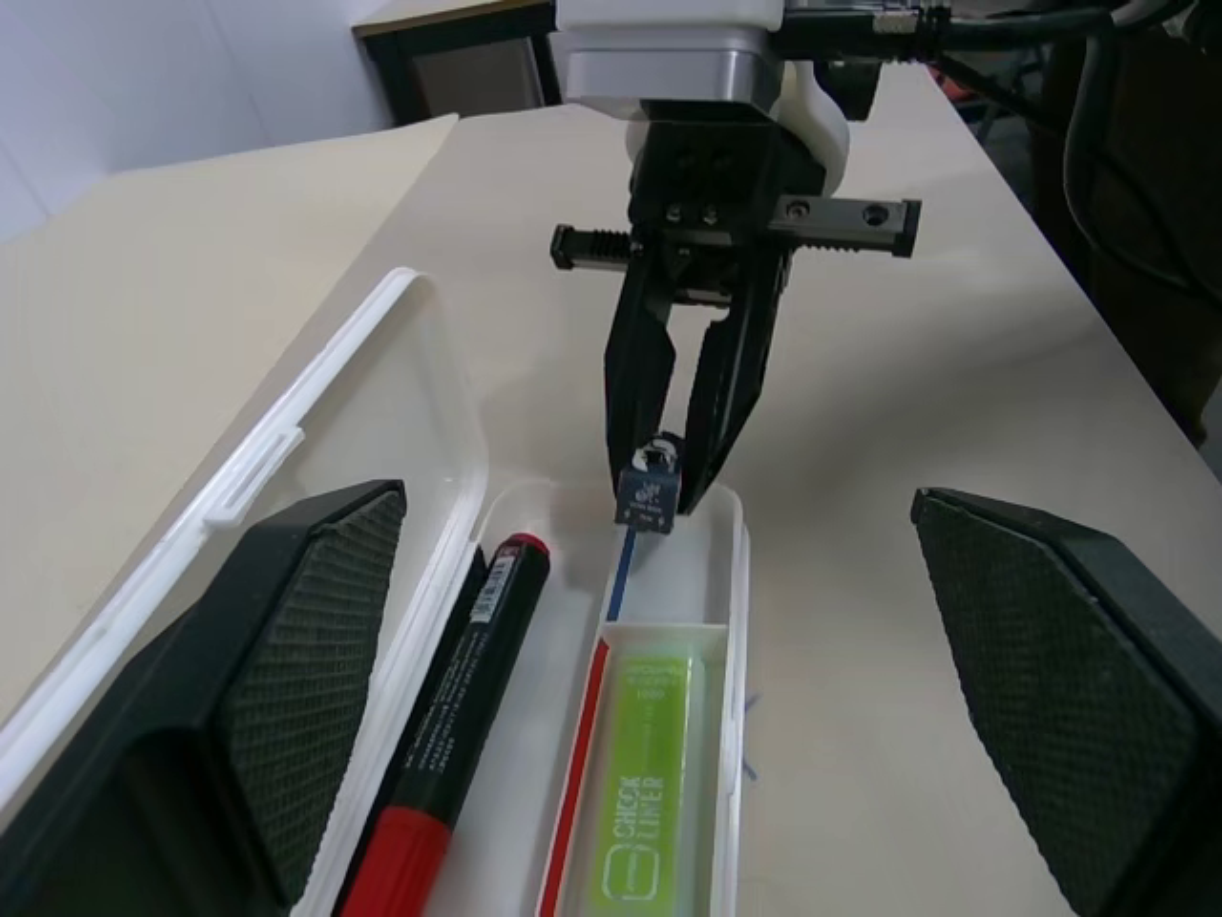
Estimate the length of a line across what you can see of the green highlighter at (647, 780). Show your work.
Actual size ≈ 2.3 cm
Endpoints: (599, 779), (696, 783)
Size in pixels = √((696 − 599)² + (783 − 779)²) = 97 px
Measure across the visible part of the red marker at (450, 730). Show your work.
Actual size ≈ 1.6 cm
Endpoints: (424, 720), (483, 743)
Size in pixels = √((483 − 424)² + (743 − 720)²) = 63 px
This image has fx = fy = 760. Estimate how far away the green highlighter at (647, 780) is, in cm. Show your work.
Distance from the camera = focal length × actual size / size in pixels = 760 × 2.3 / 97 = 18.0 cm
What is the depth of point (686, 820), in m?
0.173
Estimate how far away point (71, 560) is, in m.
0.303
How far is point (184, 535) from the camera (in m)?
0.129
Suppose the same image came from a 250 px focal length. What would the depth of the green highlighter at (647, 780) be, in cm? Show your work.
Distance from the camera = focal length × actual size / size in pixels = 250 × 2.3 / 97 = 5.9 cm
